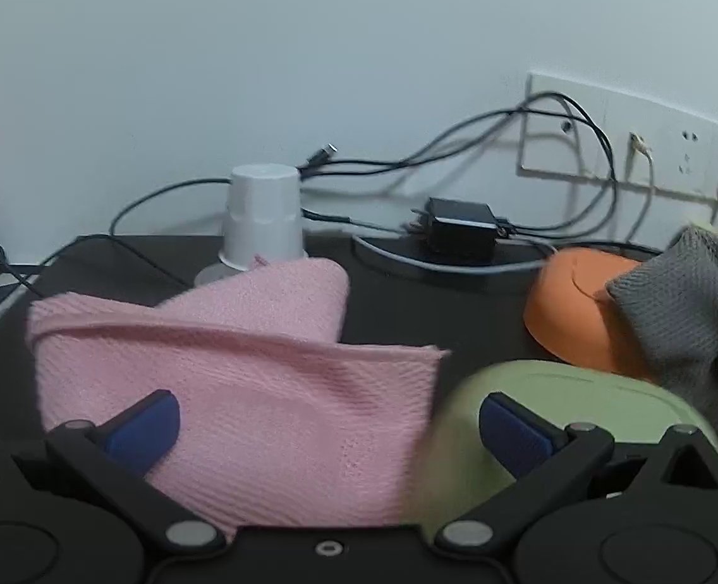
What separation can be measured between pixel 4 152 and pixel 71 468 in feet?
1.429

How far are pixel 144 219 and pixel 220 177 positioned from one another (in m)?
0.082

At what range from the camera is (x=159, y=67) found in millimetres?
342

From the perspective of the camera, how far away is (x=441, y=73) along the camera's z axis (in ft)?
1.211

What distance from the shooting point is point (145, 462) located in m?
0.111

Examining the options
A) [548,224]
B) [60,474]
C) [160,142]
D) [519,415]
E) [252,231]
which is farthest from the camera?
[548,224]

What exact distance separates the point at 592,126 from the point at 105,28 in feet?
1.447

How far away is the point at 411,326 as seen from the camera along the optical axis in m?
0.288

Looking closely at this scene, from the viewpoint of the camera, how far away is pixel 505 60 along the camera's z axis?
367 mm

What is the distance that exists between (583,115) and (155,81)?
386 mm

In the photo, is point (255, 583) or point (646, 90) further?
point (646, 90)

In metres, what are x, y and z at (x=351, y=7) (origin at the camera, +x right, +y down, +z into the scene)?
(-0.003, -0.233, 0.338)

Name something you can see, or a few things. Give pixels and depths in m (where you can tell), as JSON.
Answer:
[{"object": "white cup", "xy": [263, 220], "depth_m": 0.318}, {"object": "pink cloth", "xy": [234, 372], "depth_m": 0.175}, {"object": "charger", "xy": [458, 236], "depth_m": 0.372}, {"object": "upturned green bowl", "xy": [581, 397]}, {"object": "grey cloth", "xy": [708, 302], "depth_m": 0.215}, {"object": "upturned orange bowl", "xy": [575, 309], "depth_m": 0.257}]

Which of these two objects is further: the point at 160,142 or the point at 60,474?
the point at 160,142

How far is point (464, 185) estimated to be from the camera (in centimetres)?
41.6

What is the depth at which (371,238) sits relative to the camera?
1.372 ft

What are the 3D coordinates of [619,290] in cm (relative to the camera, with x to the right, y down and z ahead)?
(15.0, -0.1, 24.4)

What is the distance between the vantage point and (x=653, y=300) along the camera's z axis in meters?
0.228
